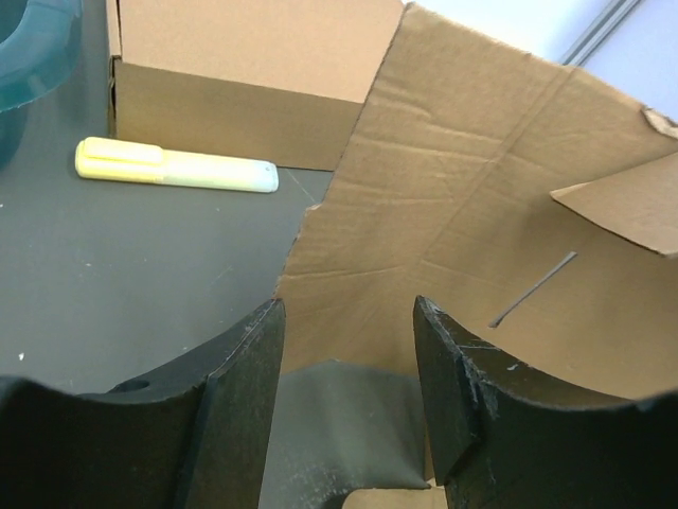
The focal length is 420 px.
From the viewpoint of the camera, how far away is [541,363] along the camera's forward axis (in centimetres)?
22.3

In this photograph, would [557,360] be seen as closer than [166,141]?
Yes

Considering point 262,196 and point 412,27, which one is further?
point 262,196

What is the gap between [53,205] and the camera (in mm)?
221

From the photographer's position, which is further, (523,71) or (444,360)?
(523,71)

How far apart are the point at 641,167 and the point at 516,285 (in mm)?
68

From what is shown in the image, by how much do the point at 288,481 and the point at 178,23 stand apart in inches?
10.37

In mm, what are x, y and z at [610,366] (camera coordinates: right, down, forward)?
(139, 58, 213)

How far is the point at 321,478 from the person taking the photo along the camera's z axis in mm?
200

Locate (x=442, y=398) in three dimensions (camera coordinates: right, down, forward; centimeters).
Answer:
(2.4, 3.6, 10.3)

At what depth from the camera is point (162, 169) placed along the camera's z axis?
0.810 ft

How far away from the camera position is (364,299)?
0.621 ft

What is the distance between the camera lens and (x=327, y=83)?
0.916 feet

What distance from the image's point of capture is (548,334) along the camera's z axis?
0.209 metres

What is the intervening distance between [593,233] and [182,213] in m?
0.217

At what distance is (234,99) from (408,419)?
0.216 meters

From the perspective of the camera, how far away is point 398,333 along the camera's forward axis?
218 mm

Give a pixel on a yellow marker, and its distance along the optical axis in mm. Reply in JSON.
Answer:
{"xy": [175, 165], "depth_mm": 251}
